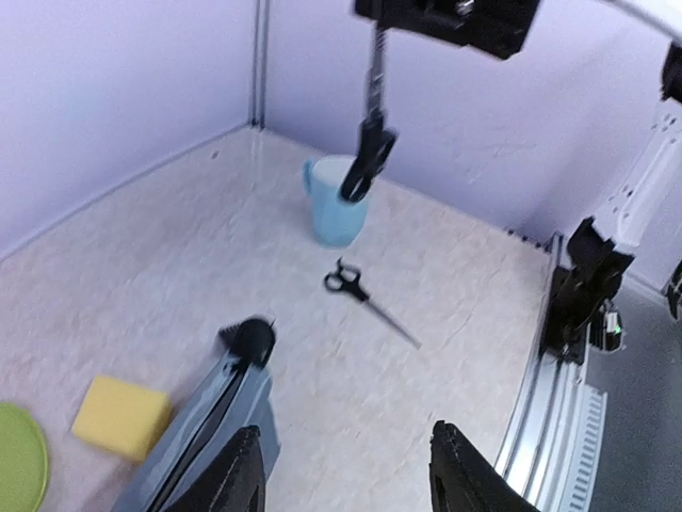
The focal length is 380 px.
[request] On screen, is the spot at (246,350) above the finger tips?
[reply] Yes.
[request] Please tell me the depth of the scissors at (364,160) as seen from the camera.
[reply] 0.189 meters.
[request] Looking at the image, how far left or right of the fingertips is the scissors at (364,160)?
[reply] Right 0.011 meters.
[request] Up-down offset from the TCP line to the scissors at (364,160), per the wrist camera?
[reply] Up 0.048 meters.
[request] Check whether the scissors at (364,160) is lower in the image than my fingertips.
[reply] No.
